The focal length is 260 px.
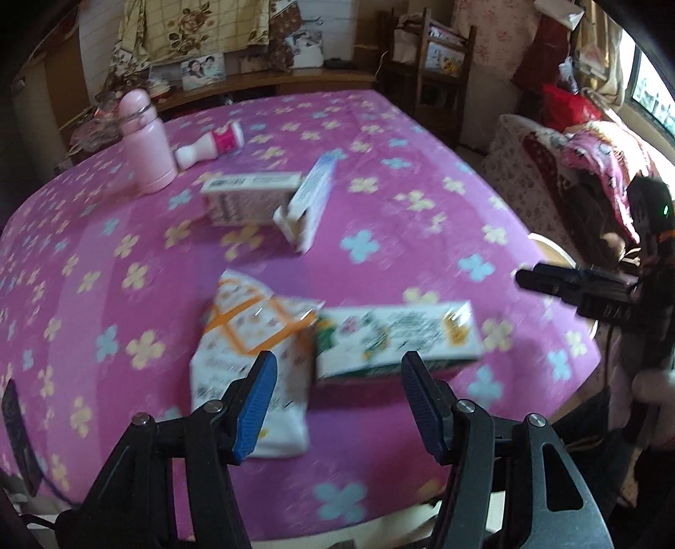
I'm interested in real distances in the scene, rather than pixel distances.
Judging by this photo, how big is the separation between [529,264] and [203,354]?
36.6 centimetres

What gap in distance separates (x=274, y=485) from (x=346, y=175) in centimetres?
35.3

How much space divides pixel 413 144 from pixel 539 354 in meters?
0.409

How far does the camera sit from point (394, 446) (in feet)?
0.518

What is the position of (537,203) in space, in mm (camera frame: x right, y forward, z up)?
(693, 661, 299)

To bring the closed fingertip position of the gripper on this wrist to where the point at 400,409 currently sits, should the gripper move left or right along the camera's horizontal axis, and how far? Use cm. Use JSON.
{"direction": "right", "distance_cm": 4.7}

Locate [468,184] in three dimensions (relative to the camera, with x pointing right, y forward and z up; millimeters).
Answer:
(210, 353, 169)

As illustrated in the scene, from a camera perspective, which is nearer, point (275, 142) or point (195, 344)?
point (195, 344)

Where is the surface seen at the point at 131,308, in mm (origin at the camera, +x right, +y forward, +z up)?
(-208, 202, -19)

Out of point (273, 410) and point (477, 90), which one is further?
point (477, 90)

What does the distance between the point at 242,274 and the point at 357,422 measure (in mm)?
164

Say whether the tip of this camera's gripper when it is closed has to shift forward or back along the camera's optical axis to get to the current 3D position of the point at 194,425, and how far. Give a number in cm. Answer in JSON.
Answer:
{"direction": "back", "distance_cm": 6.7}

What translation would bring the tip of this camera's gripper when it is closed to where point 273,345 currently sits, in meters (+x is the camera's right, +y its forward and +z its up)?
(-0.043, 0.042, -0.003)

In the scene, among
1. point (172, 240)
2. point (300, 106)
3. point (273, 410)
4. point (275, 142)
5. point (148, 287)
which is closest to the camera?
point (273, 410)

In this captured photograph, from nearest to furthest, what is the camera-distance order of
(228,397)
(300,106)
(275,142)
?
(228,397)
(275,142)
(300,106)

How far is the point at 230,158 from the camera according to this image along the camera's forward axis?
1.160 ft

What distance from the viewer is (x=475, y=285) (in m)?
0.240

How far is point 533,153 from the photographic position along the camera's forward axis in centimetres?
57.7

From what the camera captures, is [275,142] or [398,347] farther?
[275,142]

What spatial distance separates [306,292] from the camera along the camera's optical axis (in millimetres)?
225

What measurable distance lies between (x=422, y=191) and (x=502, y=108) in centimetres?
158.2

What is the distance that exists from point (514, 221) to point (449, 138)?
4.396 feet

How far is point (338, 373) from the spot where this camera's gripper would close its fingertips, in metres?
0.027

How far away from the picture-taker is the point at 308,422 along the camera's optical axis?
165 mm

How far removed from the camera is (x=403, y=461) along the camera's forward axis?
151 millimetres

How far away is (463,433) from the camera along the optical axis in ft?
0.212

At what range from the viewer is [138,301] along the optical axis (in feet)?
0.680
